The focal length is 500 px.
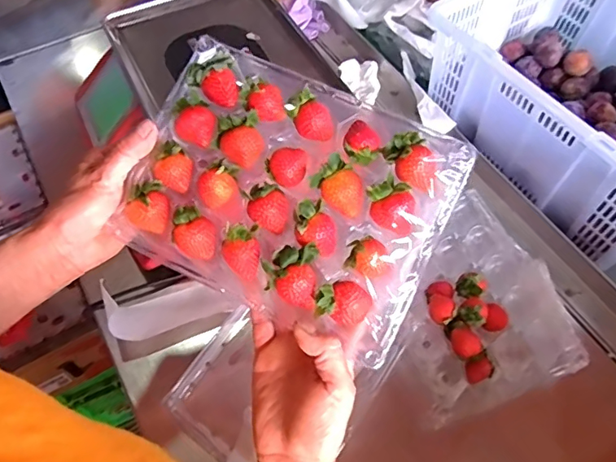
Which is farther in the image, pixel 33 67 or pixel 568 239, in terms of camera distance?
pixel 33 67

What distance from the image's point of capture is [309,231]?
1.170ft

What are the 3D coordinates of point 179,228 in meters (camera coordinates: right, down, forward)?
(-0.094, -0.002, 0.364)

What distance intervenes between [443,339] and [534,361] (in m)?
0.094

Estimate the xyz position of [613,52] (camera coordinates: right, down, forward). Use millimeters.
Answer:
(430, -252, 725)

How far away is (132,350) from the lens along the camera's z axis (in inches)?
21.73

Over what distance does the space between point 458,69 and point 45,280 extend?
54.9cm

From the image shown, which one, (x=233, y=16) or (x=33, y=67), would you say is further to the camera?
(x=33, y=67)

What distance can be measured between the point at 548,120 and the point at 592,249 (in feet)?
0.561

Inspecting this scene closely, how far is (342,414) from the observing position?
0.330 metres

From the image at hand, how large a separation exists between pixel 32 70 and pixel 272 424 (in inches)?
29.53

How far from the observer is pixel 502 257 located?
59.7cm

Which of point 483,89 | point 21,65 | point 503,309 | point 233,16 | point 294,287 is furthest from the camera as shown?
point 21,65

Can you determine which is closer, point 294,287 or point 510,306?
point 294,287

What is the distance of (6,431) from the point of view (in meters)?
0.234

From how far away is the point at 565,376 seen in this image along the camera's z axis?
556 mm

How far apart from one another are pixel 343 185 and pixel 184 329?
303mm

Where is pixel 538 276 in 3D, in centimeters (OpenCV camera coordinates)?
(25.8, 5.1, 57.3)

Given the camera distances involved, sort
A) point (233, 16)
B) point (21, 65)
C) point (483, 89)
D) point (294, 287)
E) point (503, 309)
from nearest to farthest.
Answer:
point (294, 287)
point (503, 309)
point (483, 89)
point (233, 16)
point (21, 65)

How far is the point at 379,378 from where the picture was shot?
52.7cm

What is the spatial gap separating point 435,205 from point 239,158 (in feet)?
0.485

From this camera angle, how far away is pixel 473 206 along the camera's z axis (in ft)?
2.082

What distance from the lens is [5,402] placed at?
0.822 ft
